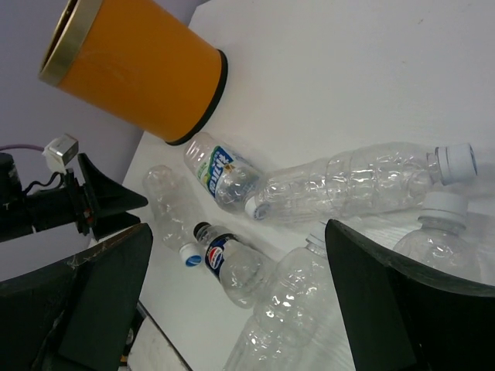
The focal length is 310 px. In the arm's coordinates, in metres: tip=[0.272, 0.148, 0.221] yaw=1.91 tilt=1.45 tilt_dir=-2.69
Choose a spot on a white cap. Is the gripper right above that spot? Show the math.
White cap: at (456, 158)
Spot straight below the gripper: (392, 290)
Error right in the picture ≈ 0.086 m
Error up in the picture ≈ 0.077 m
Picture right, in the arm's axes = (cos(yaw), sin(yaw)) = (cos(1.91), sin(1.91)) = (-0.333, 0.943)
Picture up, in the arm's axes = (-sin(yaw), cos(yaw)) = (-0.943, -0.333)
Move = error right × picture right + error up × picture up = 0.086 × (-0.333, 0.943) + 0.077 × (-0.943, -0.333) = (-0.101, 0.055) m
Target = tip + move = (0.272, 0.148) + (-0.101, 0.055) = (0.171, 0.203) m
Distance to move = √((-0.101)² + 0.055²) = 0.115 m
Lined up (within 0.02 m)? 0.115 ≥ 0.02, so no
